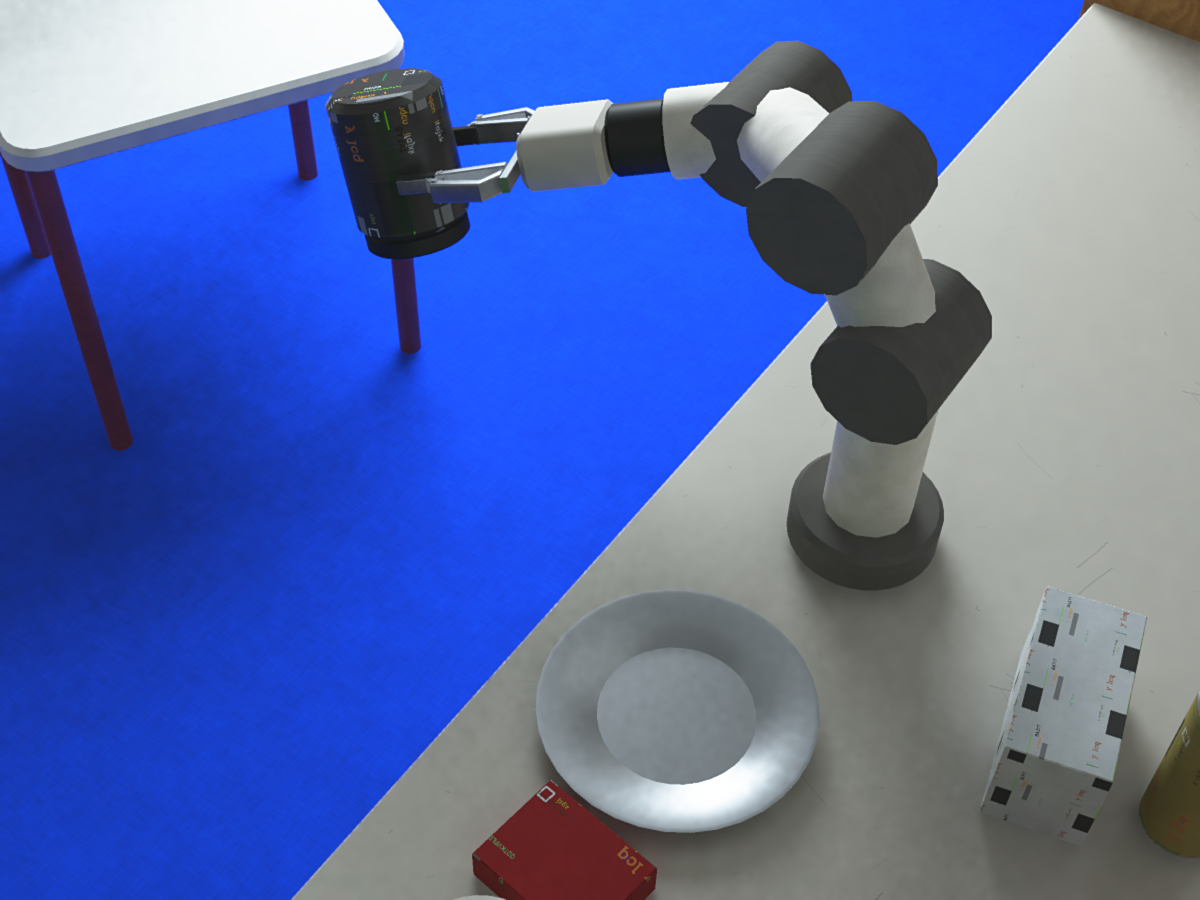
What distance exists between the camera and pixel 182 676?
5.930ft

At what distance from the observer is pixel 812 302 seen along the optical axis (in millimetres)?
2212

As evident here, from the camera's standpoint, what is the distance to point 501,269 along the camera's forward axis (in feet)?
7.355

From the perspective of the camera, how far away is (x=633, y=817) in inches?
40.11

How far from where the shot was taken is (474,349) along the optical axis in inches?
84.33

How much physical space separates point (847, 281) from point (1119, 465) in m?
0.373

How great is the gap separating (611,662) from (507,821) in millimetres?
146

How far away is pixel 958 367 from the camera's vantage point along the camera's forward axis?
1.024m

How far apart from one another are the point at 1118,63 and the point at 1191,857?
0.830m

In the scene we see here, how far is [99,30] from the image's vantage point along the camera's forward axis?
180.7cm

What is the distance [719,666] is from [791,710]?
0.195 ft

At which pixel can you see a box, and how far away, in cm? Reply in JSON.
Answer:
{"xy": [1065, 716], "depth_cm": 99.7}

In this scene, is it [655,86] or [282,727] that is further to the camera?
[655,86]

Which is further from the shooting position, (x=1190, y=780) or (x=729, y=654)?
(x=729, y=654)

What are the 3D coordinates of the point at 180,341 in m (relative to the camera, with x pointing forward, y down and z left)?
(2.141, -0.140, 0.541)

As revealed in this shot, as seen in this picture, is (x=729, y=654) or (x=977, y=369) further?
(x=977, y=369)

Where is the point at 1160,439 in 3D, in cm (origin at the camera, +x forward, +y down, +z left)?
(125.3, -0.8, -42.3)

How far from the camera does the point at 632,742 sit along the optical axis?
106.7 centimetres
